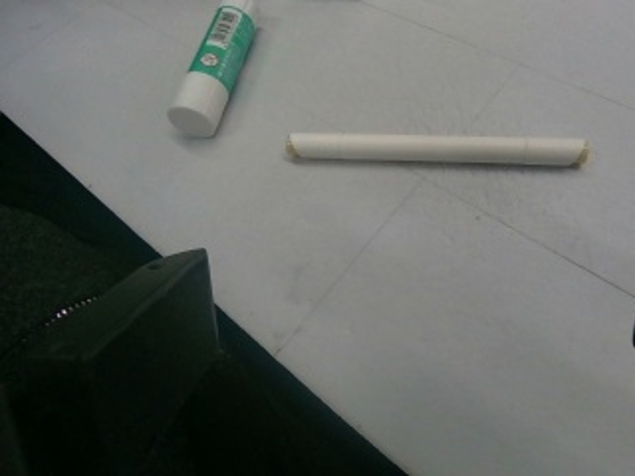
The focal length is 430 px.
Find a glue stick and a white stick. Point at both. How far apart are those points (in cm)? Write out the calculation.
Glue stick: pixel (197, 110), depth ≈ 22.6 cm
White stick: pixel (534, 151), depth ≈ 20.1 cm
Difference in the image plane ≈ 17.1 cm
Depth difference = 22.6 - 20.1 = 2.5 cm
Straight-line distance = √(difference in the image plane² + depth difference²) = √(17.1² + 2.5²) = 17.3 cm
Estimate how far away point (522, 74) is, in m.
0.24
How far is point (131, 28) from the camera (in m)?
0.30
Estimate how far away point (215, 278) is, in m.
0.21
